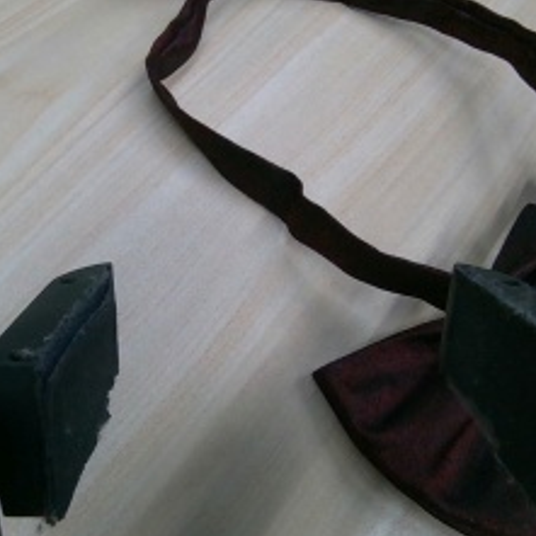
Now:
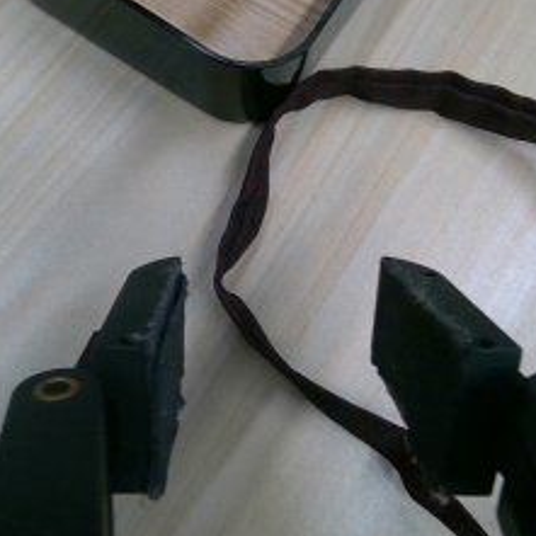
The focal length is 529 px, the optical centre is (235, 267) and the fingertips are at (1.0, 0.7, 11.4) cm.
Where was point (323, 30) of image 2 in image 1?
out of view
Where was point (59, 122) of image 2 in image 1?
out of view
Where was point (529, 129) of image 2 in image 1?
[411, 7]
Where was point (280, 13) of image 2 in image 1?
out of view
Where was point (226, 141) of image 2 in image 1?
[172, 6]
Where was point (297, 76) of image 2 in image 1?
out of view
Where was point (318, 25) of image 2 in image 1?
out of view
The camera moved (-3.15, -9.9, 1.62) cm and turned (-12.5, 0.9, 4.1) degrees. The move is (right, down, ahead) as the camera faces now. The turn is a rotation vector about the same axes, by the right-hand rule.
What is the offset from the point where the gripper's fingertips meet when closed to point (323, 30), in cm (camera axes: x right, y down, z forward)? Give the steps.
Match in image 1: out of view, so can't triangulate
Depth ≈ 13.0 cm
Right of the camera = (x - centre x) · depth / focal length = (323 - 235) · 13.0 / 529 = 2.2 cm
Down from the camera = (y - centre y) · depth / focal length = (30 - 267) · 13.0 / 529 = -5.8 cm
From the fingertips = (right, down, depth) - fingertips = (2.2, -5.8, 13.0) - (1.0, 0.7, 11.4) = (1.2, -6.5, 1.6) cm
Is that point where the fingertips would close? no
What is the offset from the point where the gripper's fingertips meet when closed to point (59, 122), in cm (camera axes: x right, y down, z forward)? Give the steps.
Match in image 1: out of view, so can't triangulate
Depth ≈ 15.1 cm
Right of the camera = (x - centre x) · depth / focal length = (59 - 235) · 15.1 / 529 = -5.0 cm
Down from the camera = (y - centre y) · depth / focal length = (122 - 267) · 15.1 / 529 = -4.1 cm
From the fingertips = (right, down, depth) - fingertips = (-5.0, -4.1, 15.1) - (1.0, 0.7, 11.4) = (-6.0, -4.8, 3.7) cm
Is that point where the fingertips would close? no
